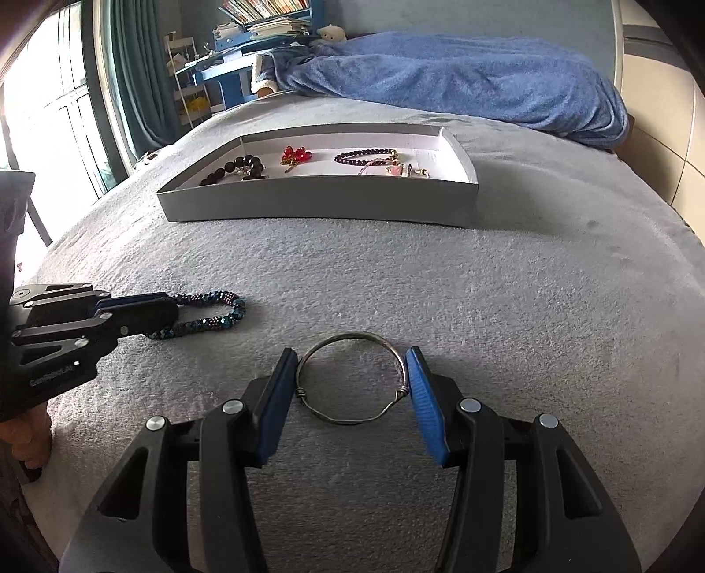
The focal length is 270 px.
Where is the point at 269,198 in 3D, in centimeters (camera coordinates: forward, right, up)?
(20.0, -6.3, 7.2)

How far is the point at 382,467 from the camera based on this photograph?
0.291 ft

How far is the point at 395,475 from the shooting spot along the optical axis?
8.6 centimetres

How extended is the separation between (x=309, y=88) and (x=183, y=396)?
1052 millimetres

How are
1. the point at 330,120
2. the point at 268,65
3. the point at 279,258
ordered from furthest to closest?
the point at 268,65 > the point at 330,120 > the point at 279,258

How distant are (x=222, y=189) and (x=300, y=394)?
17.7 centimetres

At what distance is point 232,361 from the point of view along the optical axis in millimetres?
126

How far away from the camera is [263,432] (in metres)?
0.072

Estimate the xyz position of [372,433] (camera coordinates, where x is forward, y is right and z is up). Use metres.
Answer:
(0.099, 0.009, -0.059)

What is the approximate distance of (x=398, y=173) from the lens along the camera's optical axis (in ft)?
0.842

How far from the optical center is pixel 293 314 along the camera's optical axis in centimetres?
14.6

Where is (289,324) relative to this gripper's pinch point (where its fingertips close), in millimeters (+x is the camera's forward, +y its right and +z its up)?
(12, -33, 18)

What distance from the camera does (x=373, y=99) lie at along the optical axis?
0.751 m

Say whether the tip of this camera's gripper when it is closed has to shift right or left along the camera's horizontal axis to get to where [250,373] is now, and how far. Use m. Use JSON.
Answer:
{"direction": "left", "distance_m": 0.049}

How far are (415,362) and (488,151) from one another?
0.398 metres

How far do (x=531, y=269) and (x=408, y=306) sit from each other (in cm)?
9.8

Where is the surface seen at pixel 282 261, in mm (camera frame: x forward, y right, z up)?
(177, -45, 19)

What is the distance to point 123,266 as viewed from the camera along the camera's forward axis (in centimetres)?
19.6

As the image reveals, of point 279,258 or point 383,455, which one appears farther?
point 279,258

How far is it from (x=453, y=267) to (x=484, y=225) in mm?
65

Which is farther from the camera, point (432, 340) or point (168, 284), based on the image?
point (168, 284)

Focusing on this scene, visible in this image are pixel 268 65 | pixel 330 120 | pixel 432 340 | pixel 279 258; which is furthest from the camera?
pixel 268 65

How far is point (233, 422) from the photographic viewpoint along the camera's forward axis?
0.228 feet

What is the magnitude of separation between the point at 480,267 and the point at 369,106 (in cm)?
68.5

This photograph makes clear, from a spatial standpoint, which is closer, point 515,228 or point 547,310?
point 547,310

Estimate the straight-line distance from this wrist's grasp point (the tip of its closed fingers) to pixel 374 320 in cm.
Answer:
2.6

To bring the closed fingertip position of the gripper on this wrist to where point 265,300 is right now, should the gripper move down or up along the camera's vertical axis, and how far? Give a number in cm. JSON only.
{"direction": "up", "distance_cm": 3.0}
